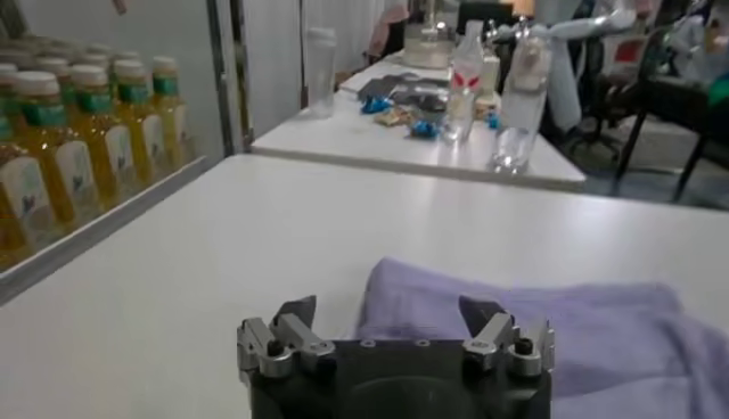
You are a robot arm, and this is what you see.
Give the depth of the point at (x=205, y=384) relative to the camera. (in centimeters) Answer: Roughly 24.5 cm from the viewpoint.
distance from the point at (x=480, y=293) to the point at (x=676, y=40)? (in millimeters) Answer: I'd say 5992 mm.
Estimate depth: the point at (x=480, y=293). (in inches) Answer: 13.1 in, roughly.
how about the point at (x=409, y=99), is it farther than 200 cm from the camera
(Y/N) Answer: N
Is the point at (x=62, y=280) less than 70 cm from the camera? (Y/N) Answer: Y
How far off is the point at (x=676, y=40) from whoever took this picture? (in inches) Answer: It's about 178.1 in away.
